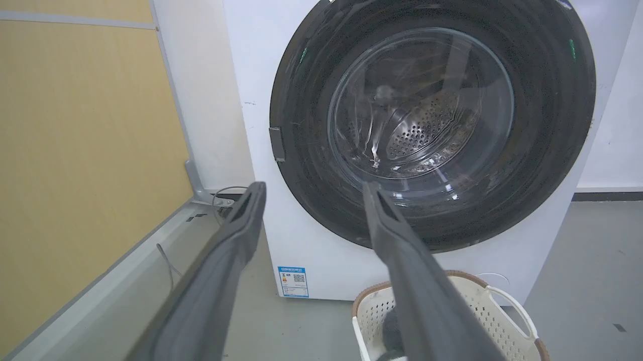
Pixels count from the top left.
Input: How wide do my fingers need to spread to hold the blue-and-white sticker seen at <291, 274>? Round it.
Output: 3 inches.
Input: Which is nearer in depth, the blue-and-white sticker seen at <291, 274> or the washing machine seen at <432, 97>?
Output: The washing machine.
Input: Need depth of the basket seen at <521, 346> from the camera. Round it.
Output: 16 inches.
